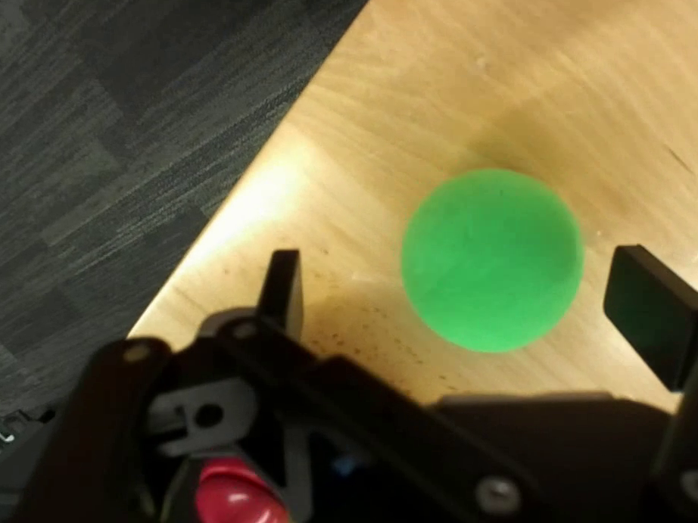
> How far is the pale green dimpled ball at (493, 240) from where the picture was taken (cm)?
About 15.8 cm
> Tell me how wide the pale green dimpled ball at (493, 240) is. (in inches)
About 2.1 in
